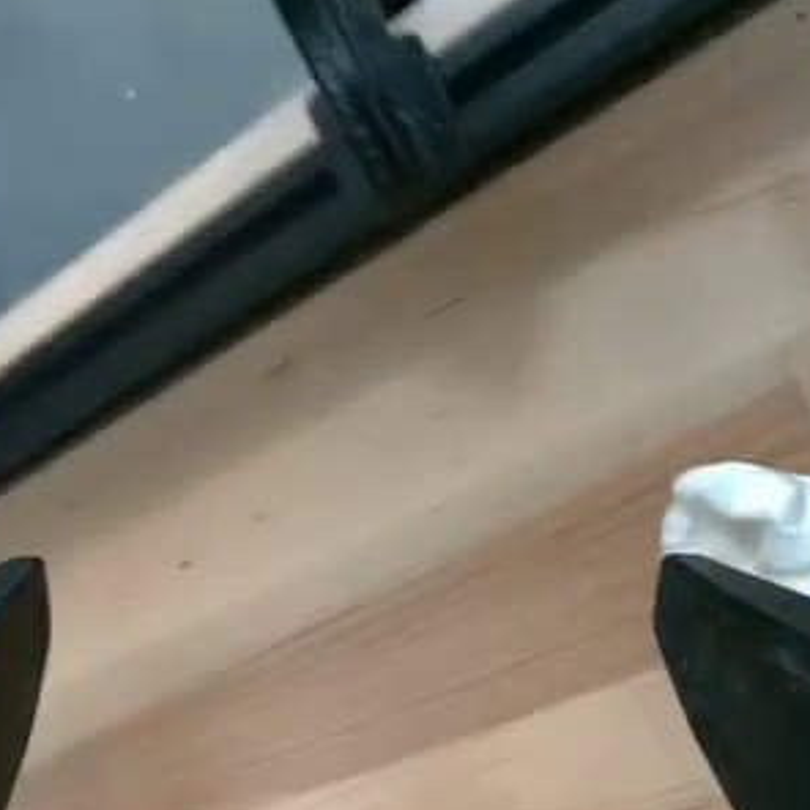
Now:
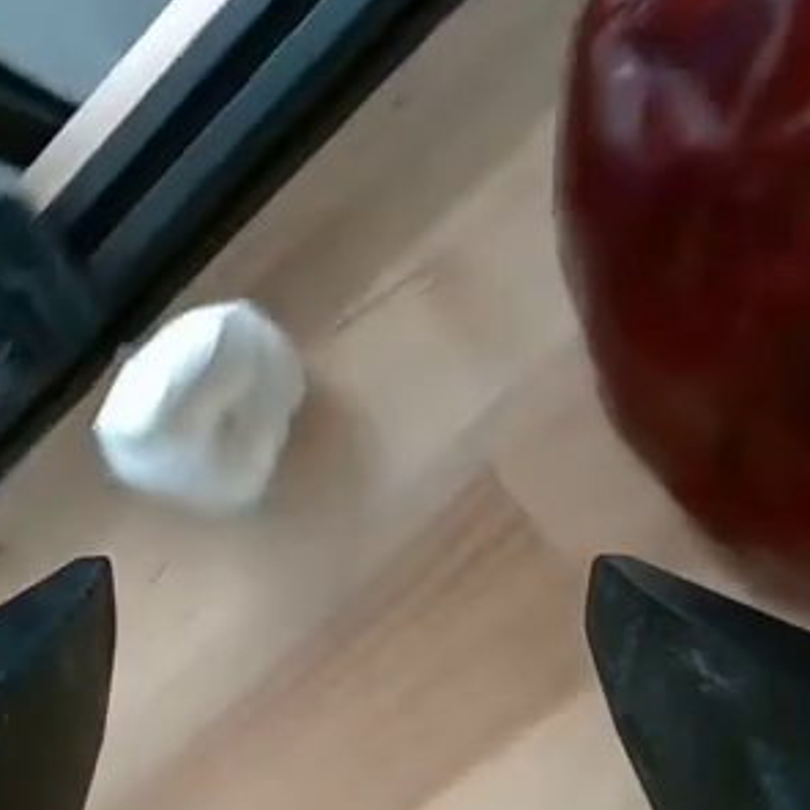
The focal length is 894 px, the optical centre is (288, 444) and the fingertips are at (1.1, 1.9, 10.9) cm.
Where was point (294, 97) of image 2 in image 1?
[676, 11]
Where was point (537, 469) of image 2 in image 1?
out of view
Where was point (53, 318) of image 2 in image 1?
[427, 149]
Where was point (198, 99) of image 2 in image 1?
out of view
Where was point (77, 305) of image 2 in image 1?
[455, 141]
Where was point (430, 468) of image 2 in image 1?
[732, 371]
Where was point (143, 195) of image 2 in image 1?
[523, 64]
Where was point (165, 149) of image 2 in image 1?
[556, 27]
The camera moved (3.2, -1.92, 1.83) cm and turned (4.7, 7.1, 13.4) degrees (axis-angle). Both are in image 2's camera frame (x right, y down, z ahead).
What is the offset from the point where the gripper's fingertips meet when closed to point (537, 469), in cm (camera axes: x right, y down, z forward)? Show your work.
Match in image 1: out of view, so can't triangulate
Depth by eye: about 14.3 cm
Right of the camera = (x - centre x) * depth / focal length = (537 - 288) * 14.3 / 894 = 4.0 cm
Down from the camera = (y - centre y) * depth / focal length = (469 - 444) * 14.3 / 894 = 0.4 cm
From the fingertips = (right, down, depth) - fingertips = (4.0, 0.4, 14.3) - (1.1, 1.9, 10.9) = (2.9, -1.5, 3.4) cm
Between the fingers? no
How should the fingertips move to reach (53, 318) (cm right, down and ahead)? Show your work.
Match in image 1: (427, 149)
Lens distortion: small
With the camera's turn undone = (427, 149) rotated by (-4.7, -7.1, -13.4) degrees = (253, 219)
Disparity in x = 253 - 53 = 200 px
Pixels from centre = 253 - 288 = -35 px
Depth = (focal length * move right - pixels from centre * move ahead) / disparity = (894 * 3.2 - (-35) * 1.83) / 200 = (2860.8 - (-64.05)) / 200 = 2924.85 / 200 = 14.6 cm
Right of the camera = (x - centre x) * depth / focal length = (53 - 288) * 14.6 / 894 = -3.8 cm
Down from the camera = (y - centre y) * depth / focal length = (318 - 444) * 14.6 / 894 = -2.1 cm
From the fingertips = (right, down, depth) - fingertips = (-3.8, -2.1, 14.6) - (1.1, 1.9, 10.9) = (-4.9, -4.0, 3.7) cm
Between the fingers? no
